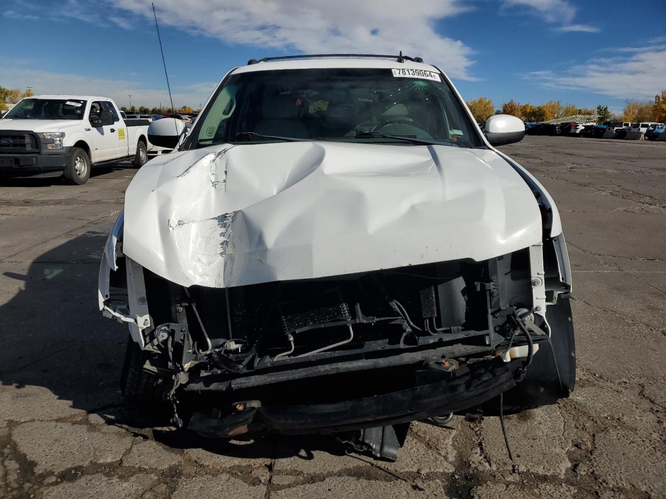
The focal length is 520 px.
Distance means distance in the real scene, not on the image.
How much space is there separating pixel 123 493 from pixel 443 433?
154cm

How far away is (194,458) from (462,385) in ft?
4.48

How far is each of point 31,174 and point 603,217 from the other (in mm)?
10985

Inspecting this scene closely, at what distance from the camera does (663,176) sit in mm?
13133

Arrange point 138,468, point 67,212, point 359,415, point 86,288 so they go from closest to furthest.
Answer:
point 359,415
point 138,468
point 86,288
point 67,212

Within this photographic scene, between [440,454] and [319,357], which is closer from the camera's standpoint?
[319,357]

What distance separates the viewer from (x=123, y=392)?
2.67 meters

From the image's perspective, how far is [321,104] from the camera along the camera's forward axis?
3611mm

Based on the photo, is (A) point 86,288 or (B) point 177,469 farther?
(A) point 86,288

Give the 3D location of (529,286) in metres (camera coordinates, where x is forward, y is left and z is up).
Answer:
(2.26, -0.86, -0.16)

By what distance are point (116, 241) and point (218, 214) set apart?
1.48 feet

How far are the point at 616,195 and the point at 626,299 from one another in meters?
6.40

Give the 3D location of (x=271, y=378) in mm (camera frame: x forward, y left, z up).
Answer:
(2043, 240, -508)

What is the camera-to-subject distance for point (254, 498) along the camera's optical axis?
2240 millimetres

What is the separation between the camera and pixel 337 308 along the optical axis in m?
2.26

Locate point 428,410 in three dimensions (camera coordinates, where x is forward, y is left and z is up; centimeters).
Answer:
(199, -37, -62)

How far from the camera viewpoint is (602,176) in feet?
42.3

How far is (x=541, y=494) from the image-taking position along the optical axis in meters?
2.23

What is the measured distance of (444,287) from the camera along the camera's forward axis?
226cm

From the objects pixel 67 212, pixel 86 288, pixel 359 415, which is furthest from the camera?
pixel 67 212

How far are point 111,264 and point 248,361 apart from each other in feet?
2.35

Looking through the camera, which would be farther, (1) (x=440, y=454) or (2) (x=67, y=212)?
(2) (x=67, y=212)

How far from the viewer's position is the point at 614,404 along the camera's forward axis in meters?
2.88
